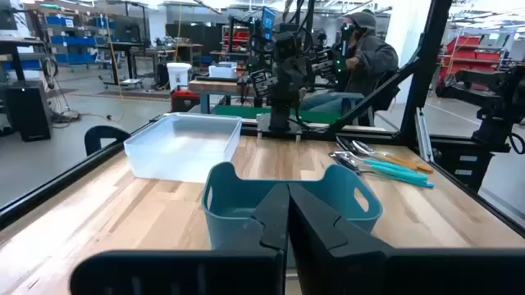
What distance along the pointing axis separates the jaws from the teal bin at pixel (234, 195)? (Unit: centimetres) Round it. 26
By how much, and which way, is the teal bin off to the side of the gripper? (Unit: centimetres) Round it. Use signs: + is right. -6
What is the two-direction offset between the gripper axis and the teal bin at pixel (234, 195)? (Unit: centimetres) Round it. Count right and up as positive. (-6, -15)
